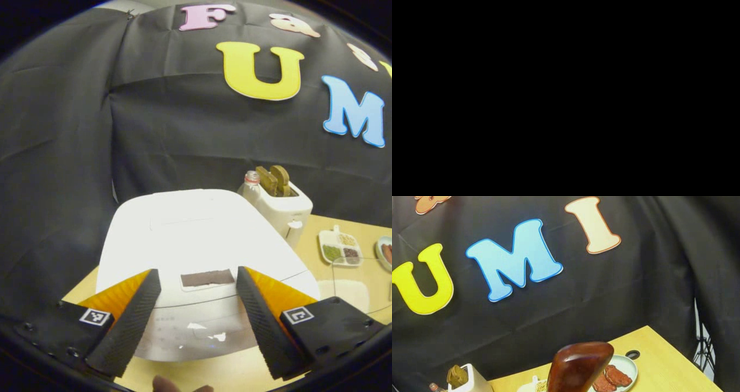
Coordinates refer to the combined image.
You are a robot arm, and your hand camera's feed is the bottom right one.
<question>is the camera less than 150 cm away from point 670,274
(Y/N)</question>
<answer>Y</answer>
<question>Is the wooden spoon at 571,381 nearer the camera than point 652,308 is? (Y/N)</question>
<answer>Y</answer>
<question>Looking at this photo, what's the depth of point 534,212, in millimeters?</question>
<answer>around 759 mm</answer>
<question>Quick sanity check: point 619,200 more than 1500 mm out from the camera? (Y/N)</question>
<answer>N</answer>
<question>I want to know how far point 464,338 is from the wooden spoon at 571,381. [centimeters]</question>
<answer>around 85.0 cm</answer>
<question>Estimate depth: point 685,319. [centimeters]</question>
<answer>around 78.8 cm</answer>
